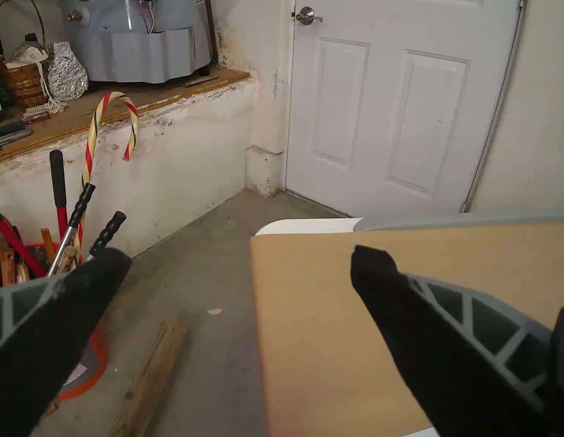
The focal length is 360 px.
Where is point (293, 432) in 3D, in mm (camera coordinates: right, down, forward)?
(9, 139, 231)

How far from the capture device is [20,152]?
0.886 m

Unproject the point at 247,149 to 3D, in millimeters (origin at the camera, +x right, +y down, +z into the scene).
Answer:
(-164, -341, 1765)

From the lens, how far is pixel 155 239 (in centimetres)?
148.9

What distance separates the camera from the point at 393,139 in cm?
139.4

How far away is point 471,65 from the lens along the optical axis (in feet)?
3.594

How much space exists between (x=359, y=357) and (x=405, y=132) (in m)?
1.224

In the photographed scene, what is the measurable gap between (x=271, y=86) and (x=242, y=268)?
81.7cm

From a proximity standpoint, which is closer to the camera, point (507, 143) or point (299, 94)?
point (507, 143)

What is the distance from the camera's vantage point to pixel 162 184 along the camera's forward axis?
1.383m

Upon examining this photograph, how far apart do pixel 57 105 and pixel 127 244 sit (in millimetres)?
595

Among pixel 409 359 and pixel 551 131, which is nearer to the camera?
pixel 409 359

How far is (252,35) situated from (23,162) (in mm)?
1093

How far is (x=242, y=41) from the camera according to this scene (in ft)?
5.044

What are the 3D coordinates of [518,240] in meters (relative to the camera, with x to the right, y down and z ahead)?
(0.275, 0.028, 0.410)

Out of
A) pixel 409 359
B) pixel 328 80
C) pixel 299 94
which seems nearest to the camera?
pixel 409 359

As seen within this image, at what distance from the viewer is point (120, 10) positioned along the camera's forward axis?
110.5 centimetres

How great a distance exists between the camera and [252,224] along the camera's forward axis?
65.31 inches

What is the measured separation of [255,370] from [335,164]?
0.924m

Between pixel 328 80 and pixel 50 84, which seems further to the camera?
pixel 328 80

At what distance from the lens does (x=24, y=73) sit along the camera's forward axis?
1.025 m

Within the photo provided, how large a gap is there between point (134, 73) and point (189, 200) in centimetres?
59.3

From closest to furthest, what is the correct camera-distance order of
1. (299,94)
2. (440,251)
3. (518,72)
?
(440,251) → (518,72) → (299,94)
